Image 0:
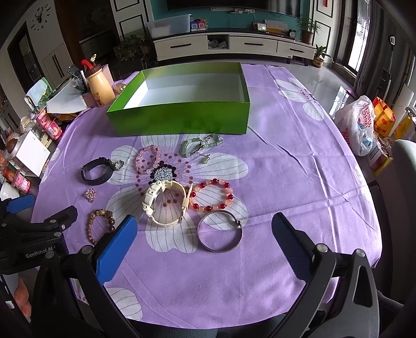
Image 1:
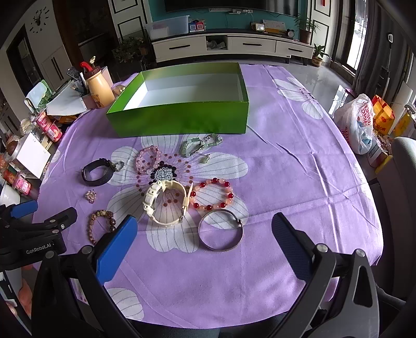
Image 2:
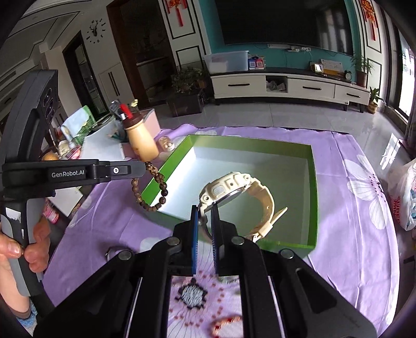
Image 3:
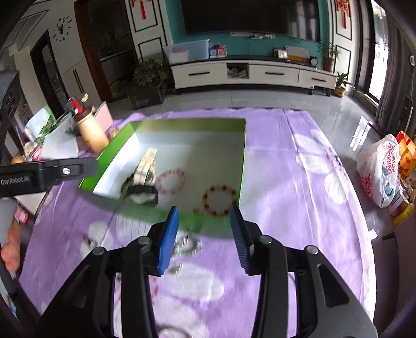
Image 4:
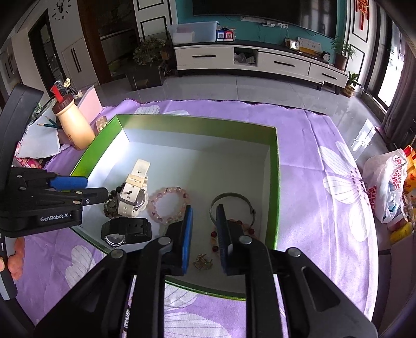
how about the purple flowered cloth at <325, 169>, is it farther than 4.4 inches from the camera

Yep

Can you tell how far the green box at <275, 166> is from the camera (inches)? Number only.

6.7

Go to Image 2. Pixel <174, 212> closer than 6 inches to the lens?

Nope

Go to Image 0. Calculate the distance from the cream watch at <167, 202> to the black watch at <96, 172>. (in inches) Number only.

7.0

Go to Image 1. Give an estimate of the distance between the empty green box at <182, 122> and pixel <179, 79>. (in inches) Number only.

8.2

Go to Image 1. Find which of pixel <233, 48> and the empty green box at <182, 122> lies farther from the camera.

pixel <233, 48>

